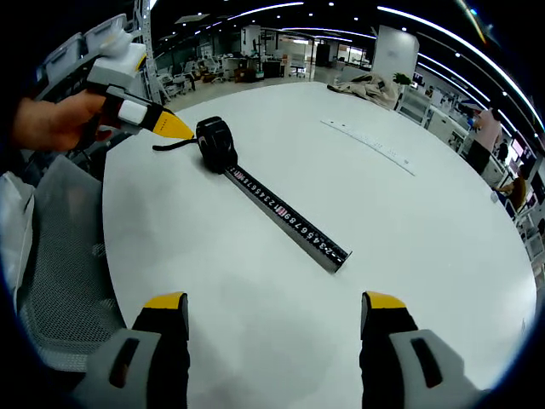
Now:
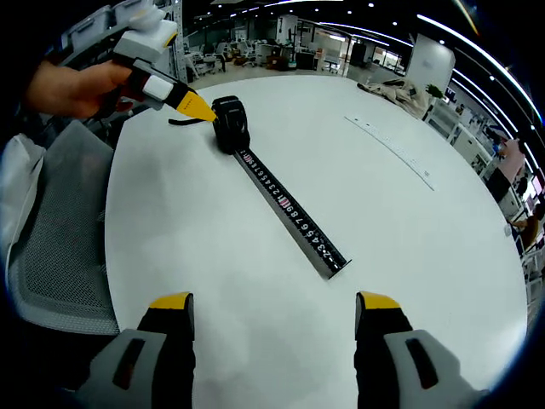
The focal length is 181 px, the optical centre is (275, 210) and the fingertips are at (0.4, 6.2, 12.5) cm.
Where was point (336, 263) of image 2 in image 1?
[339, 257]
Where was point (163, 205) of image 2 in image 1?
[164, 230]
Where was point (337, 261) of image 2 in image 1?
[340, 255]
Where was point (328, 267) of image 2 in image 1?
[332, 261]
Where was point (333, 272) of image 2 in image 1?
[337, 265]
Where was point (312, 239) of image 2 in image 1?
[312, 239]
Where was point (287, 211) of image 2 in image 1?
[285, 219]
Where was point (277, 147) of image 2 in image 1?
[262, 160]
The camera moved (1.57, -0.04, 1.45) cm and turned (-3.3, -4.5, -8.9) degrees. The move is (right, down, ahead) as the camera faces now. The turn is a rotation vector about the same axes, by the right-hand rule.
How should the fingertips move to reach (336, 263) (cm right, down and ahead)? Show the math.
In image 1: (339, 257)
Lens distortion: small
Without the rotation = (339, 257) rotated by (3.3, 4.5, 8.9) degrees = (347, 258)
Parallax in x = 347 - 336 = 11 px
Pixels from centre = 347 - 275 = 72 px
Depth = (focal length × move right - pixels from centre × move ahead) / parallax = (181 × 1.57 - 72 × 1.45) / 11 = (284.17 - 104.4) / 11 = 179.77 / 11 = 16.3 cm
Right of the camera ≈ 5.9 cm
Down from the camera ≈ 5.2 cm
From the fingertips = (right, down, depth) - fingertips = (5.9, 5.2, 16.3) - (0.4, 6.2, 12.5) = (5.5, -1.0, 3.8) cm
Between the fingers? no
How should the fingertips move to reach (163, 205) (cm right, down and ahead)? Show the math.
In image 1: (164, 230)
Lens distortion: large, but it mostly cancels out here
Without the rotation = (164, 230) rotated by (3.3, 4.5, 8.9) degrees = (182, 203)
Parallax in x = 182 - 163 = 19 px
Pixels from centre = 182 - 275 = -93 px
Depth = (focal length × move right - pixels from centre × move ahead) / parallax = (181 × 1.57 - (-93) × 1.45) / 19 = (284.17 - (-134.85)) / 19 = 419.02 / 19 = 22.1 cm
Right of the camera ≈ -15.8 cm
Down from the camera ≈ -0.7 cm
From the fingertips = (right, down, depth) - fingertips = (-15.8, -0.7, 22.1) - (0.4, 6.2, 12.5) = (-16.2, -6.9, 9.6) cm
Between the fingers? no
